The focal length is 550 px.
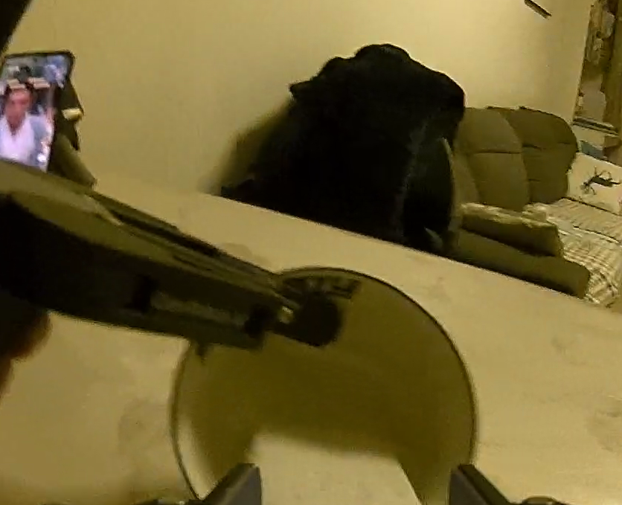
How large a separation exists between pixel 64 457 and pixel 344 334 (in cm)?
15.5

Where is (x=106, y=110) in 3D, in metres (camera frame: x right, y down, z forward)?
(-0.397, -0.285, 1.010)

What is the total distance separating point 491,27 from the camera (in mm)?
2264

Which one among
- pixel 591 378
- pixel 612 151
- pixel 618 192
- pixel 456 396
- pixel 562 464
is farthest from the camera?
pixel 612 151

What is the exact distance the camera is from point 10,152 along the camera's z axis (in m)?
0.411

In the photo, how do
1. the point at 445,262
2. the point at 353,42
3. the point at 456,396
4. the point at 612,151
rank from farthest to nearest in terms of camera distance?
the point at 612,151, the point at 353,42, the point at 445,262, the point at 456,396

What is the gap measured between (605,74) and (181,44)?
3752mm

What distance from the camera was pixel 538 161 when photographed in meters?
2.482

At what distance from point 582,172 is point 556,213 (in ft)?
2.146

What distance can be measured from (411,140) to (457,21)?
1187mm

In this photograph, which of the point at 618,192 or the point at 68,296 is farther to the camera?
the point at 618,192

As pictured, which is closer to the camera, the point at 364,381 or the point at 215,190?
the point at 364,381

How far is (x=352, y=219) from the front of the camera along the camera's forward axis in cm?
117.0

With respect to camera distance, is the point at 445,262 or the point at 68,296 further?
the point at 445,262

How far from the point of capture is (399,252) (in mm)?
562

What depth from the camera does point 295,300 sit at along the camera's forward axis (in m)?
0.211

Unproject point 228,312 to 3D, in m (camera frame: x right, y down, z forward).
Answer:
(-0.023, 0.016, 0.154)

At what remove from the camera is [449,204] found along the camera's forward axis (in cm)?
116.4

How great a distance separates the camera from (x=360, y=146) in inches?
45.14

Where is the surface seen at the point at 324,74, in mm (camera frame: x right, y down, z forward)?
(26, -413, 1240)

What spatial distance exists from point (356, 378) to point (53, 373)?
20.0 cm

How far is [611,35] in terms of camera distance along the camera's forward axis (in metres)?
3.609

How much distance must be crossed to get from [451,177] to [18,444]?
3.529 feet
